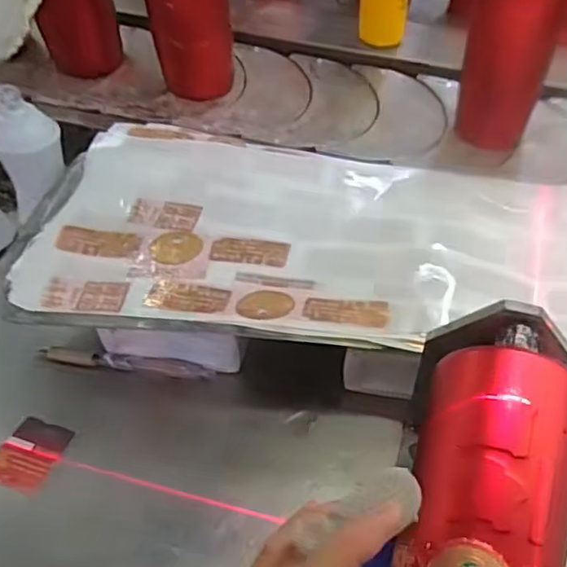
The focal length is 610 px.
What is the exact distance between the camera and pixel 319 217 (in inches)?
20.04

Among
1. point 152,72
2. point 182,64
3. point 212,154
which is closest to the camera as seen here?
point 212,154

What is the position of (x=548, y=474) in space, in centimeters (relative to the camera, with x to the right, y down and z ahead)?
(12.4, 8.9, 25.9)

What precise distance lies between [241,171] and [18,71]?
1.146 ft

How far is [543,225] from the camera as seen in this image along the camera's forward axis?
0.49 meters

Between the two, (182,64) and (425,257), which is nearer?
(425,257)

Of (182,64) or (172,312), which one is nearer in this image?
(172,312)

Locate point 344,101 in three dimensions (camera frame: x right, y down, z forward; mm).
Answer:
(73, -195, 702)

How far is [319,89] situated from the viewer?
71.7 centimetres

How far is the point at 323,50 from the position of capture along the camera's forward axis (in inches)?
30.06

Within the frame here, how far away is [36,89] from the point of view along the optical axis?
0.73 meters

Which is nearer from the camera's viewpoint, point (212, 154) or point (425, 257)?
point (425, 257)

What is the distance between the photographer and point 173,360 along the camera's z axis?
1.534ft

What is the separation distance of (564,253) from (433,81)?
32.7cm

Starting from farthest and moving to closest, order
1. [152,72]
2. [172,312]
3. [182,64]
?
[152,72] → [182,64] → [172,312]

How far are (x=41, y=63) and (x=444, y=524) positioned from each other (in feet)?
2.31

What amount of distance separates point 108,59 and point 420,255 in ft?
1.49

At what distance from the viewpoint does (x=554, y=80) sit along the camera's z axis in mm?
696

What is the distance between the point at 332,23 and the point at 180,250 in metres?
0.46

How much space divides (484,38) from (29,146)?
1.346ft

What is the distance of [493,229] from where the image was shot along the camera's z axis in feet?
1.61

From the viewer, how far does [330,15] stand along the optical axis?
836mm

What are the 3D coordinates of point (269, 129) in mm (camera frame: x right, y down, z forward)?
(-9, -153, 662)
